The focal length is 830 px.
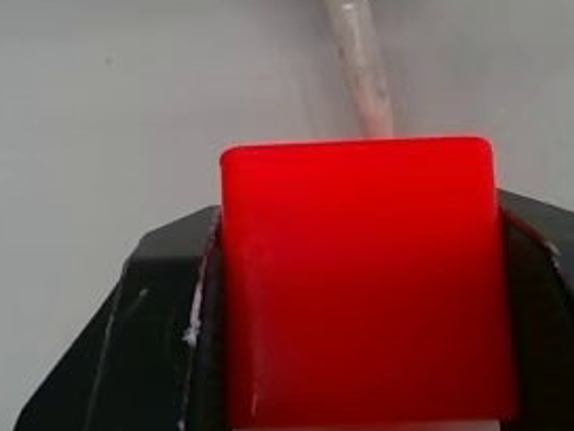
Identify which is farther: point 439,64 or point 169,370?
point 439,64

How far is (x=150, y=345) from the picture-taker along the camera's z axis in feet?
0.223

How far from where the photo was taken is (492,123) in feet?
0.368

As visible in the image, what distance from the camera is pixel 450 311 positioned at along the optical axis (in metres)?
0.082

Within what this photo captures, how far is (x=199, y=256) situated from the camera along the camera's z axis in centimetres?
7.6

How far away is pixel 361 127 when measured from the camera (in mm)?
107

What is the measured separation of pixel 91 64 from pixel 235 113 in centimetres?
2.3

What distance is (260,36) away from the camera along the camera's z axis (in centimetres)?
12.1

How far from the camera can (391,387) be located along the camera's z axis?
0.080 meters

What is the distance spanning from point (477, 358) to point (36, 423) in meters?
0.041

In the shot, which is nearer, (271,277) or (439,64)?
(271,277)

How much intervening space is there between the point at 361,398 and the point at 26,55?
0.074 metres

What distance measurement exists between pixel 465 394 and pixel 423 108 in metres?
0.046

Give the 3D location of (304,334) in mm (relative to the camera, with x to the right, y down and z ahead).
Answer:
(2, 11, 81)

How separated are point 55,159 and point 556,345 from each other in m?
0.074

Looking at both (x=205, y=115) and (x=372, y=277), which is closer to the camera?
(x=372, y=277)

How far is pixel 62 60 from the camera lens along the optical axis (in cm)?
12.1

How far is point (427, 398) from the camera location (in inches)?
3.16

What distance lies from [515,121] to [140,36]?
5.5 centimetres

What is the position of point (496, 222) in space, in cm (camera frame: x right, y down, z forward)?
(2.1, 0.1, 8.4)

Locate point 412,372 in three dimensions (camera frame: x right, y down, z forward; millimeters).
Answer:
(12, 15, 81)
